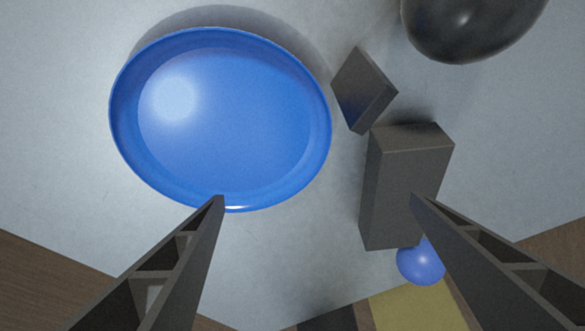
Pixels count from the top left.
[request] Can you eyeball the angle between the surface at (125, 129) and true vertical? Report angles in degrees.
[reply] 56
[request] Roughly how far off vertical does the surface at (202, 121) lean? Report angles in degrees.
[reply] 90
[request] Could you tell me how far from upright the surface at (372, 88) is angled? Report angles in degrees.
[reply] 0
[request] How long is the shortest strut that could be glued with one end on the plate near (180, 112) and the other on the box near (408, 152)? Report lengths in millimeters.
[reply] 29
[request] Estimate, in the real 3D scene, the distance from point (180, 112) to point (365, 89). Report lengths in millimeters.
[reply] 112
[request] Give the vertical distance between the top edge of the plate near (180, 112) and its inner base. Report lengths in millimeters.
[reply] 10
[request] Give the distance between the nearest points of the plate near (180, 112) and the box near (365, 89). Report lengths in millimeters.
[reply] 5
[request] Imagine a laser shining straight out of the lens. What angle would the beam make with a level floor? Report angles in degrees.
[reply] 50
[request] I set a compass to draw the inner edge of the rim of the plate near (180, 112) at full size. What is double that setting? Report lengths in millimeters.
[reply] 133
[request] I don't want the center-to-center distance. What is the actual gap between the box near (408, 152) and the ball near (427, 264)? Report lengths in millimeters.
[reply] 15
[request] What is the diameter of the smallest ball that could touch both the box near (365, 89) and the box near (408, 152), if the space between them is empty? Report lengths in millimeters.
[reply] 38
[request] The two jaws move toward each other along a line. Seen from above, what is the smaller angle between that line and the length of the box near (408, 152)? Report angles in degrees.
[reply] 86
